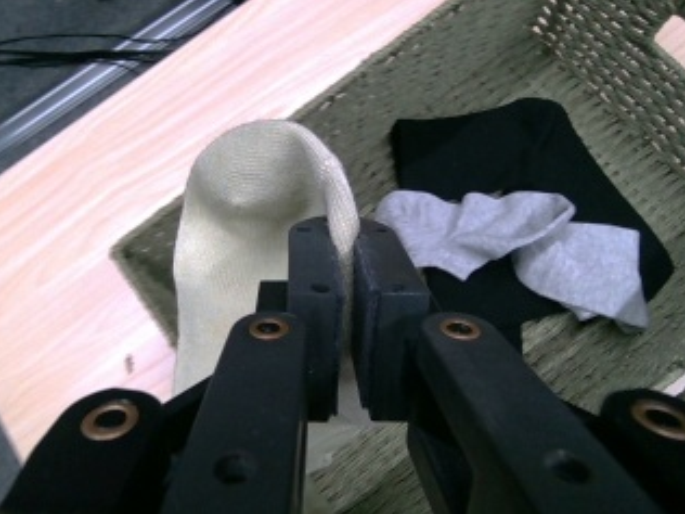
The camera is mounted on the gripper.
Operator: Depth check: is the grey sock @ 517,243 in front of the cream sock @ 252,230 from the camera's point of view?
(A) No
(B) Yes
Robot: (A)
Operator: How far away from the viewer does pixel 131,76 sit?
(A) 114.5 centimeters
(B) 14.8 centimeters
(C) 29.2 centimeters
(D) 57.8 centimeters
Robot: (A)
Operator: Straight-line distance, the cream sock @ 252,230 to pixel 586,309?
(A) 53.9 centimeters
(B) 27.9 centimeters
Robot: (B)
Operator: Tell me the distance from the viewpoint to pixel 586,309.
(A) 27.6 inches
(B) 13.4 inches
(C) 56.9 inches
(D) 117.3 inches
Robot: (B)
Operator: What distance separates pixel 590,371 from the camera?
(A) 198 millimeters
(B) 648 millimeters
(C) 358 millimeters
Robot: (C)
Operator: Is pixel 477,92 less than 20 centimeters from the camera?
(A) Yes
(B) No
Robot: (B)
